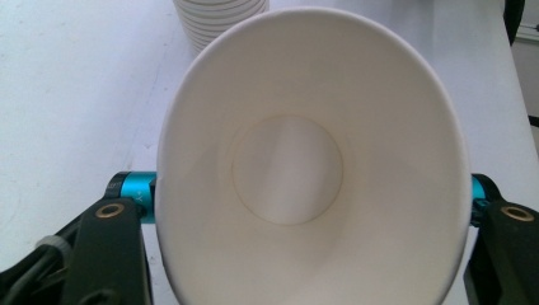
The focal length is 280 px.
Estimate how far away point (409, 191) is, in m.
0.083
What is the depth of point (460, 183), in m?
0.071
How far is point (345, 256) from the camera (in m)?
0.093
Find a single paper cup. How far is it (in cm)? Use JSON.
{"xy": [305, 172], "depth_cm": 12.0}
